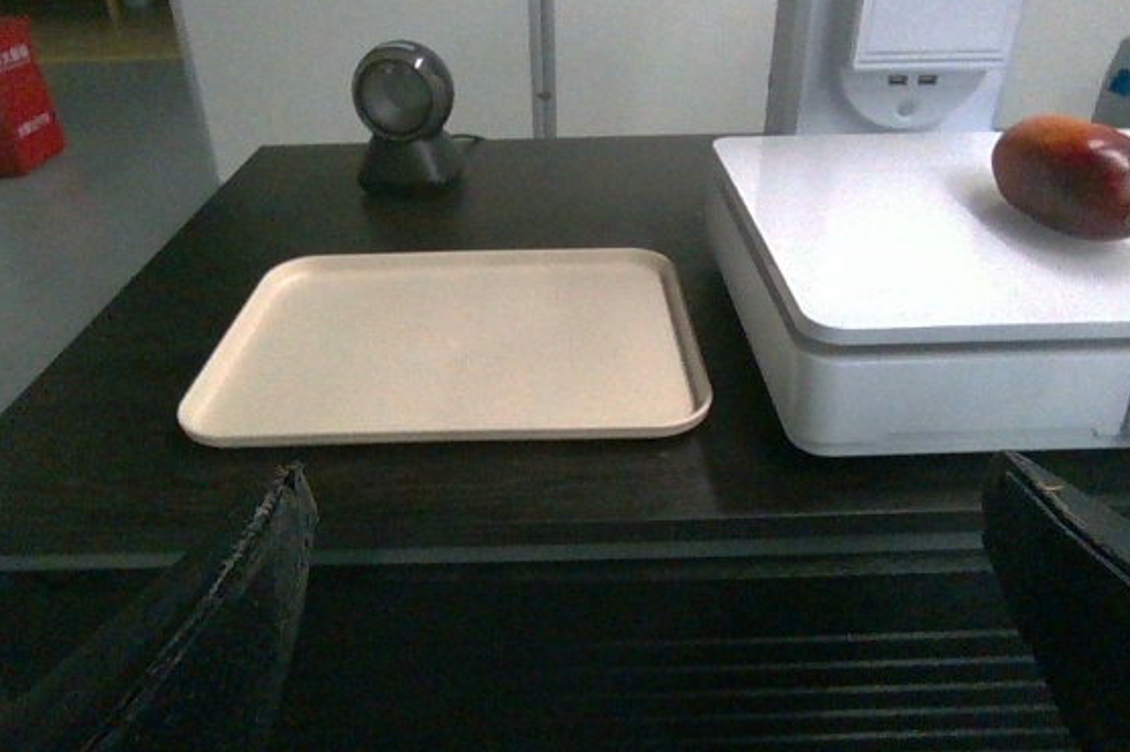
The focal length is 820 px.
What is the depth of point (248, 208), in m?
0.744
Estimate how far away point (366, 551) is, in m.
0.403
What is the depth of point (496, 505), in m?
0.405
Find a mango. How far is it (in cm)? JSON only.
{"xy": [1082, 177], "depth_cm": 41.9}
